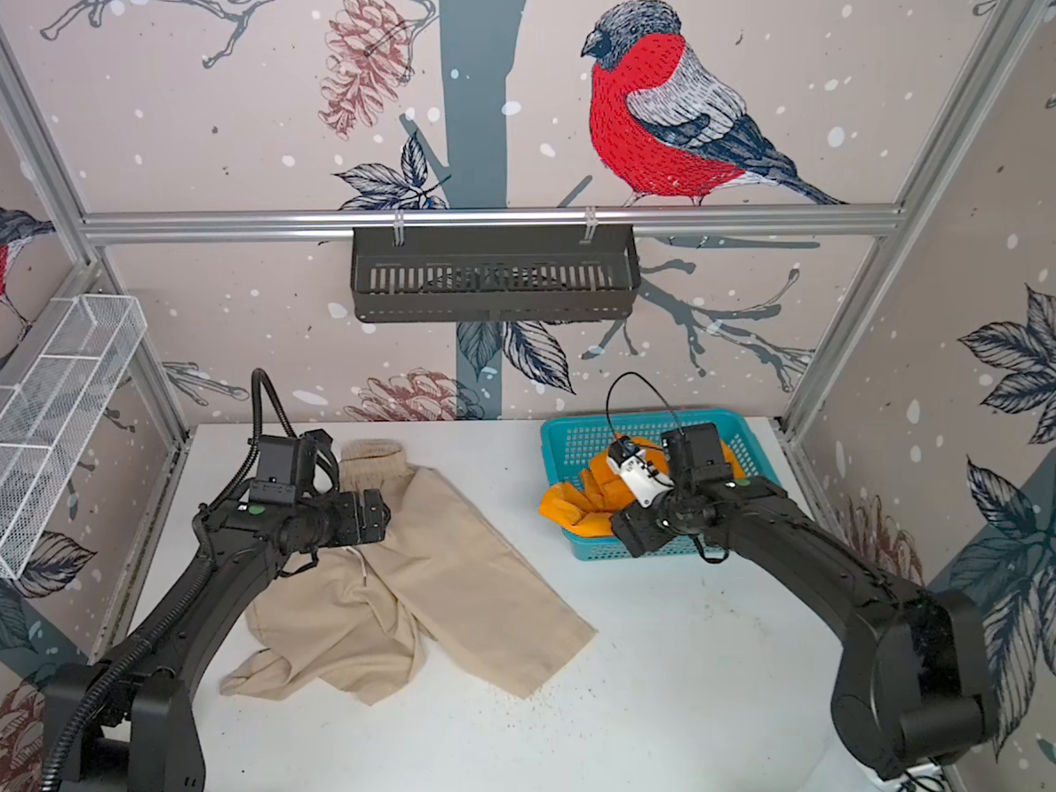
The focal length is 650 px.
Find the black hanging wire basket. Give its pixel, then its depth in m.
(395, 280), 0.951 m
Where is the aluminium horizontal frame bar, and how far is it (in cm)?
(495, 223), 92.1 cm
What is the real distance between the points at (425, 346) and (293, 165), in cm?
35.6
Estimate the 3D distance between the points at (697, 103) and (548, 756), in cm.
88.3
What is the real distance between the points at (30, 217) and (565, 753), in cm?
100.7
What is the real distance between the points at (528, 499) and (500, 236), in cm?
43.0
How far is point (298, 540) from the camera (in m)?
0.66
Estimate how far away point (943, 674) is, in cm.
50.4
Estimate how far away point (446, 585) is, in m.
0.99
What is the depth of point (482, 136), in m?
0.89
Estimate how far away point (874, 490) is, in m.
1.03
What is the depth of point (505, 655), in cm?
90.5
